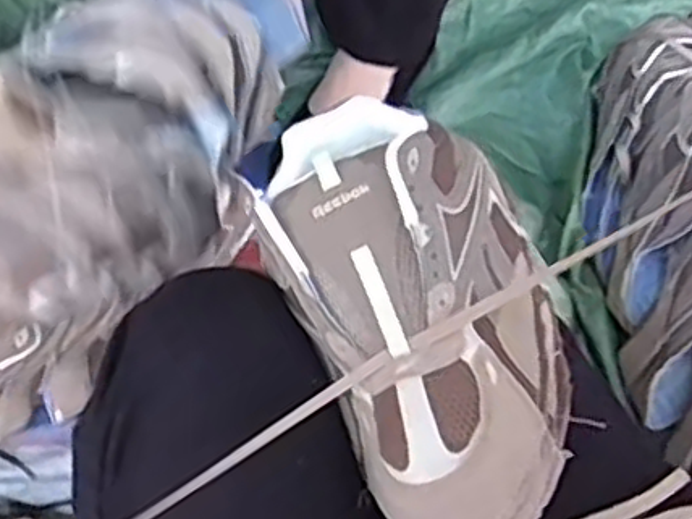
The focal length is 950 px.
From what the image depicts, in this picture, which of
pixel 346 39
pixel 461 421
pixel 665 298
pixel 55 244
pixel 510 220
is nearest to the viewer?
pixel 461 421

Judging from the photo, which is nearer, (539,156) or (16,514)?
(16,514)

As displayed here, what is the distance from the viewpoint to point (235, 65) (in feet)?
2.16

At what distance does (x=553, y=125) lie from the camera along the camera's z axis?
99.3 cm

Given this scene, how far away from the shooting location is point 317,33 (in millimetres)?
981

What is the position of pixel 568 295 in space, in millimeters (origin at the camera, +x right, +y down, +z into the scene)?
(211, 33, 896)

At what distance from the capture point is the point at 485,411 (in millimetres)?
487

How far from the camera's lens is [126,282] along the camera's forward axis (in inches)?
25.79

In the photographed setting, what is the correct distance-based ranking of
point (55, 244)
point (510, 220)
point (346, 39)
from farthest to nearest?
point (346, 39)
point (55, 244)
point (510, 220)

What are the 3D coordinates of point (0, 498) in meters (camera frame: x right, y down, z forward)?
(-0.310, 0.214, 0.864)

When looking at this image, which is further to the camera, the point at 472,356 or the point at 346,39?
the point at 346,39

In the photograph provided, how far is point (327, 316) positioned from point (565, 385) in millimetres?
133

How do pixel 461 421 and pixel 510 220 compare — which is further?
pixel 510 220

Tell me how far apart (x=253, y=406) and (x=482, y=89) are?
57.1 cm

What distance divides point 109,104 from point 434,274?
0.28 meters

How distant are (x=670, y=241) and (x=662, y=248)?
0.02 m

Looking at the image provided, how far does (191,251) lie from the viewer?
27.12 inches

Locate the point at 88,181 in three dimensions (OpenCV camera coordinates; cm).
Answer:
(-16.9, -5.1, 62.3)

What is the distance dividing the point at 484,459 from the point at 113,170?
318 mm

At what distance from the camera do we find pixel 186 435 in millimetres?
517

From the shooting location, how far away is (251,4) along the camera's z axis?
0.72m

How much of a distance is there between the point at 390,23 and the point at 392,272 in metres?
0.44

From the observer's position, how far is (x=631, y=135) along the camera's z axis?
868 millimetres
